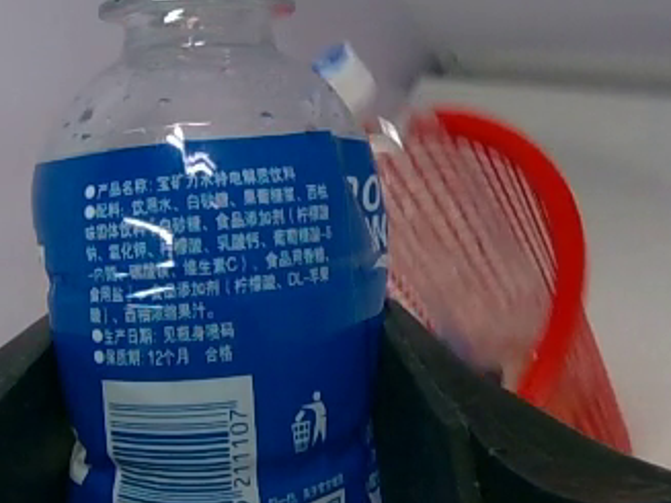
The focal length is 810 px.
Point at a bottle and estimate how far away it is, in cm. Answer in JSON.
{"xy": [206, 194], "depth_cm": 11.5}
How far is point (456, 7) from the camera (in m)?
0.772
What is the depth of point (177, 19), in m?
0.133
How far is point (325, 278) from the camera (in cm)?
12.0
